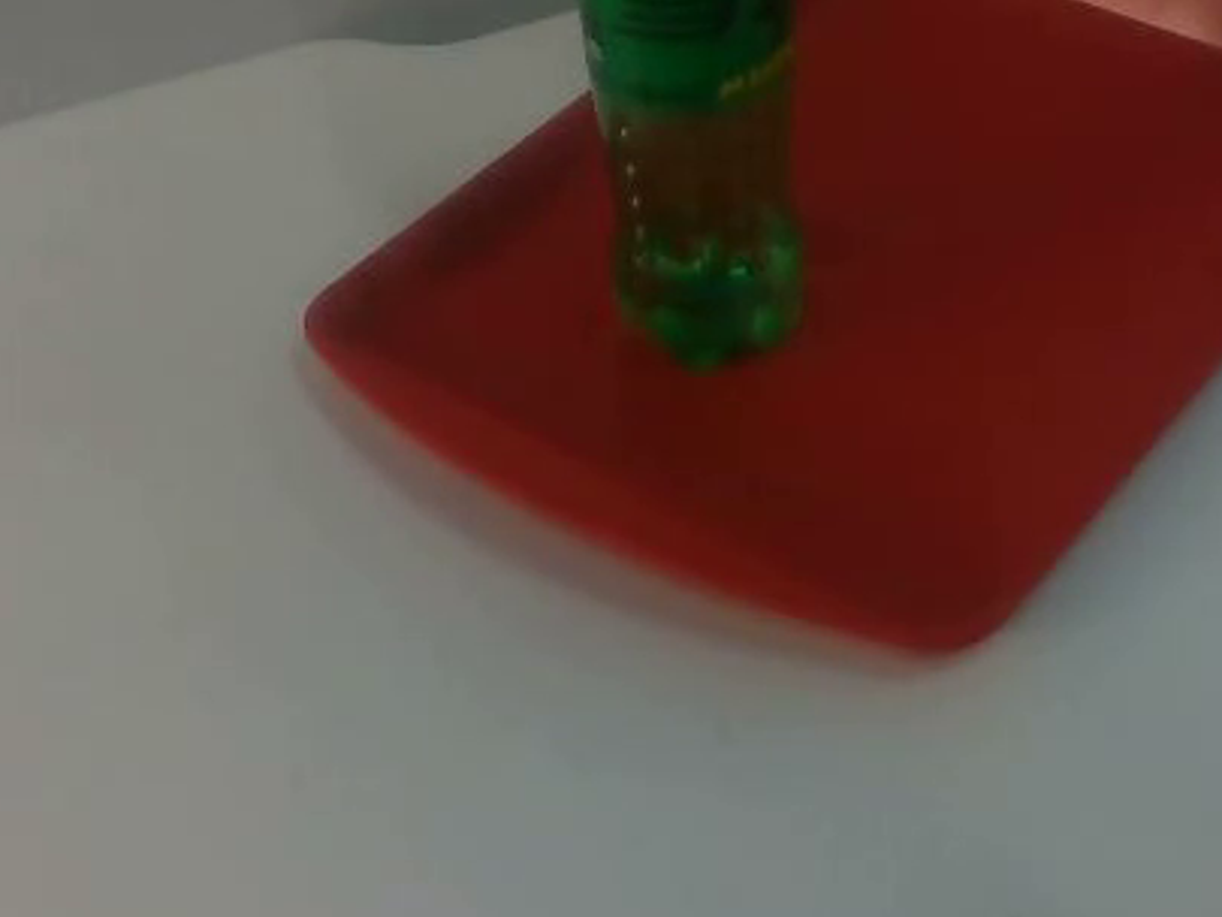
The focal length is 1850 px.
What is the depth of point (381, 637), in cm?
52.5
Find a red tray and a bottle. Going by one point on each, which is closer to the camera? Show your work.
Red tray: pixel (1078, 152), depth: about 67.1 cm
Bottle: pixel (689, 19), depth: about 49.7 cm
Compare the depths: 49.7 < 67.1
Closer to the camera: bottle
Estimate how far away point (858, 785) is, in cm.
49.1
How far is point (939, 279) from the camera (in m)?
0.624
